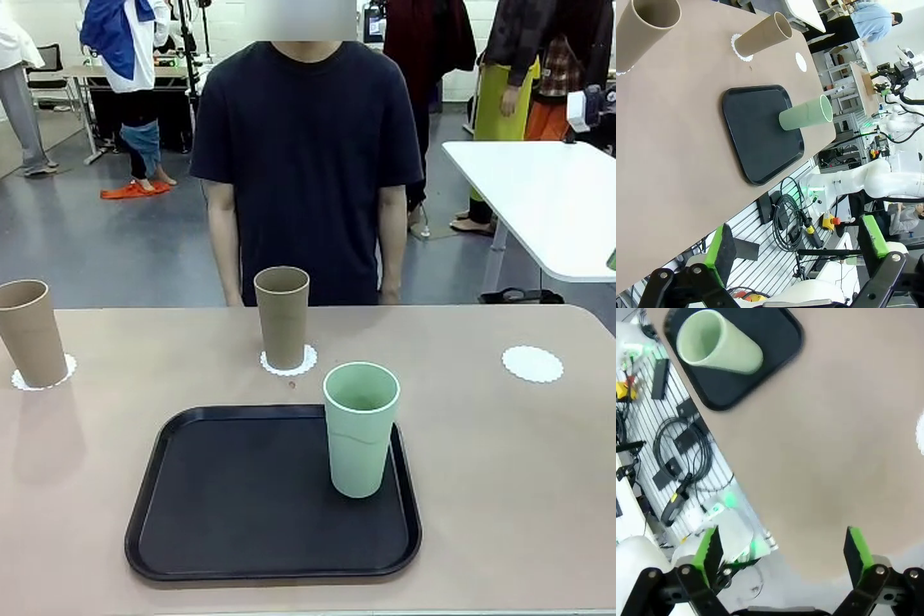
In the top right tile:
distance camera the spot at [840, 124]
270.9 centimeters
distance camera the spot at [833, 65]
424.3 centimeters
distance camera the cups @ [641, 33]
25.9 centimeters
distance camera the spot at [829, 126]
112.4 centimeters
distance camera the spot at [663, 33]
28.3 centimeters
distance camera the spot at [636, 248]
32.5 centimeters
